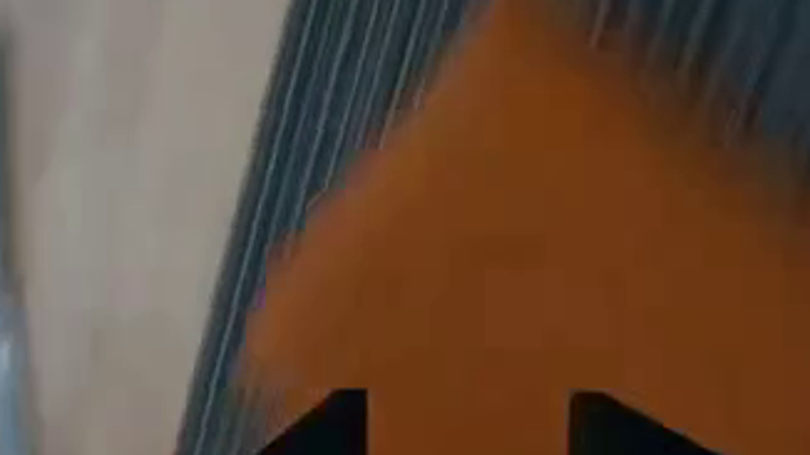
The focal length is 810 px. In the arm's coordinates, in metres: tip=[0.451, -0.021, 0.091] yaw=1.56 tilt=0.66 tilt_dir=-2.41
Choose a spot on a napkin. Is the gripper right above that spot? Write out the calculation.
Napkin: pixel (659, 304)
Going straight down, the gripper lands at: (613, 409)
Offset right in the picture ≈ 0.012 m
Offset up in the picture ≈ 0.023 m
Picture right, in the arm's axes = (cos(yaw), sin(yaw)) = (cos(1.56), sin(1.56)) = (0.011, 1.000)
Picture up, in the arm's axes = (-sin(yaw), cos(yaw)) = (-1.000, 0.011)
Move = offset right · picture right + offset up · picture up = 0.012 · (0.011, 1.000) + 0.023 · (-1.000, 0.011) = (-0.023, 0.012) m
New position = tip + move = (0.451, -0.021) + (-0.023, 0.012) = (0.428, -0.009) m
Distance to move = √((-0.023)² + 0.012²) = 0.026 m
Lined up (within 0.02 m)? 0.026 ≥ 0.02, so no
